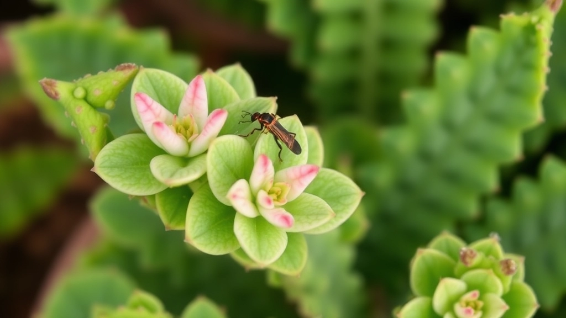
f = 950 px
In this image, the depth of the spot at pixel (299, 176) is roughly 14.7 cm.
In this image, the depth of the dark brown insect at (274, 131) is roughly 15.1 cm.
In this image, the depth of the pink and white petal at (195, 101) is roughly 15.0 cm.
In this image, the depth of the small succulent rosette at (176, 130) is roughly 15.1 cm.
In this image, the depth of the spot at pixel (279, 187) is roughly 15.2 cm.
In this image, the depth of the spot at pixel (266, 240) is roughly 14.9 cm.
